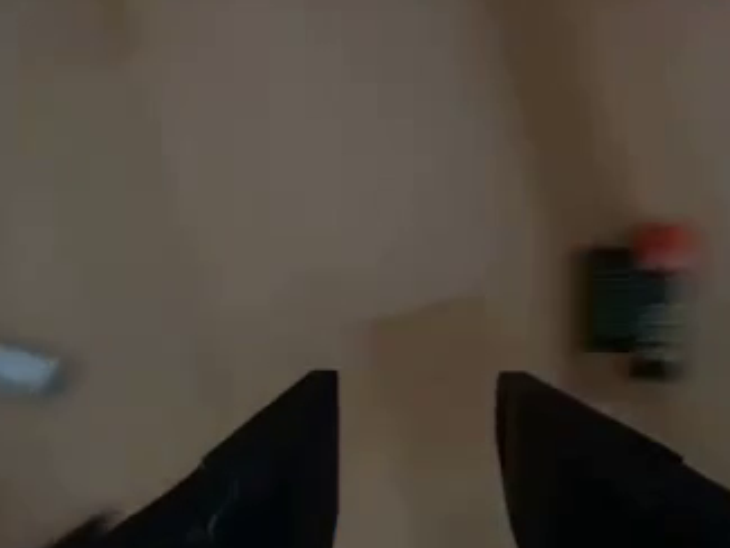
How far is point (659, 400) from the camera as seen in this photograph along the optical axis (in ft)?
0.782

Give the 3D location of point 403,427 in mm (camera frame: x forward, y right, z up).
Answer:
(238, 12, -50)

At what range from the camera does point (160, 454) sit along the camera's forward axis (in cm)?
23.8

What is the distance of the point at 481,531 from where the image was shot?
0.238m

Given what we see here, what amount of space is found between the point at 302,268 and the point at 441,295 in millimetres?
46

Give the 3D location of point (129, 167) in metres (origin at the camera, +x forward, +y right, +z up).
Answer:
(0.239, -0.078, 0.035)

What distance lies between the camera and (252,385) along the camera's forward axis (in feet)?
0.783

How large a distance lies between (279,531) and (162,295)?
0.187m

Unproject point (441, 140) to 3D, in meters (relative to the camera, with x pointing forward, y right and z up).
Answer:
(0.239, 0.025, 0.044)

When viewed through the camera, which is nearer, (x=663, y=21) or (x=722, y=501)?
(x=722, y=501)

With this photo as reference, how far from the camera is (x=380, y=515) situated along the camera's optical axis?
0.238m

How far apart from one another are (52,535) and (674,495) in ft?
0.740

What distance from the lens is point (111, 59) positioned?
0.786 ft

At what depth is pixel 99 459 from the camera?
23.8 centimetres

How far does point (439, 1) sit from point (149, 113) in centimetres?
10.2

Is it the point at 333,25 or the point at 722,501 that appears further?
the point at 333,25

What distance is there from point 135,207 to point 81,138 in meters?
0.029

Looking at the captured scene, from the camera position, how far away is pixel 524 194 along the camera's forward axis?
23.9cm

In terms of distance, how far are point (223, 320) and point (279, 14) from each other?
0.102 meters

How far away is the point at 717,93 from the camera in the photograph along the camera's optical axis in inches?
9.41
